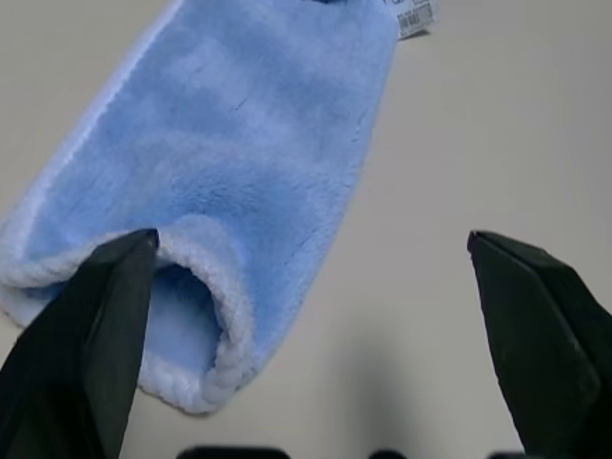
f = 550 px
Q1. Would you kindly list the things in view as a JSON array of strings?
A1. ["blue fuzzy cloth item", "white tag", "pale surface", "black gripper fingers"]

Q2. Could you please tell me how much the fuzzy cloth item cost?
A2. I can't tell from the photo.

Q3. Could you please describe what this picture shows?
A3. A soft blue cloth item with a pale fluffy edge and a white tag lies on a plain light surface, between and beyond two black gripper fingers.

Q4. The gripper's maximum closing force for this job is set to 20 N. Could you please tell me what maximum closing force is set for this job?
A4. 20 N

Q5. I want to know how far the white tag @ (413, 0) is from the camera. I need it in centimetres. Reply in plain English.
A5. 21.0 cm, roughly.

